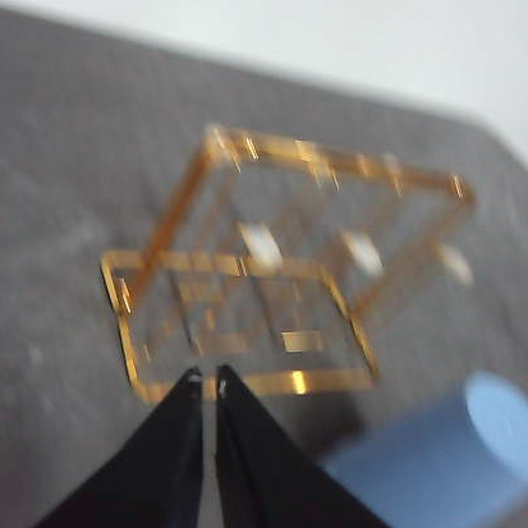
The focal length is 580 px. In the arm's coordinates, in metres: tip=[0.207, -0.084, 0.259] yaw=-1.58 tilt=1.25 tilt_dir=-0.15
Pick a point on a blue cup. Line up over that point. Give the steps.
Blue cup: at (442, 472)
Going straight down, the gripper lands: below the picture
Error right in the picture ≈ 0.175 m
Error up in the picture ≈ 0.077 m
Picture right, in the arm's axes = (cos(yaw), sin(yaw)) = (cos(-1.58), sin(-1.58)) = (-0.009, -1.000)
Picture up, in the arm's axes = (-sin(yaw), cos(yaw)) = (1.000, -0.009)
Move = error right * picture right + error up * picture up = 0.175 * (-0.009, -1.000) + 0.077 * (1.000, -0.009) = (0.075, -0.176) m
New position = tip + move = (0.207, -0.084) + (0.075, -0.176) = (0.282, -0.260) m
Length of the move = sqrt(0.075^2 + (-0.176)^2) = 0.191 m
Lined up to begin with (within 0.02 m)? 0.191 >= 0.02, so no
